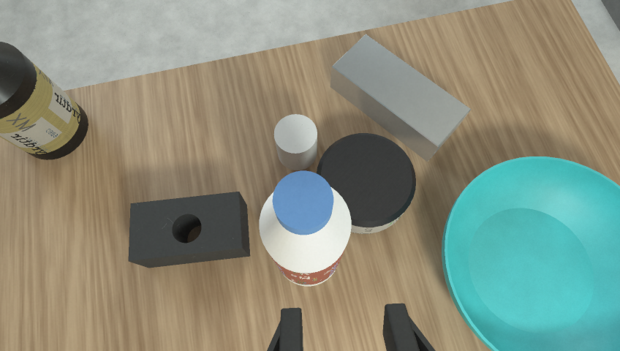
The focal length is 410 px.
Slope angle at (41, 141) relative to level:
90°
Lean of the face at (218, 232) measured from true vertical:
90°
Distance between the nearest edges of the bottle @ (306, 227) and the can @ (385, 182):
0.6 centimetres
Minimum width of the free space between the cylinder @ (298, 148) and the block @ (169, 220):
5.1 centimetres
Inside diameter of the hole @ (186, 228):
2.3 centimetres
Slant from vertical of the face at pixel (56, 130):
0°
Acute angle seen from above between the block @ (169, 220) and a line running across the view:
6°
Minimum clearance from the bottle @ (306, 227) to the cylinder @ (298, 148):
5.0 centimetres
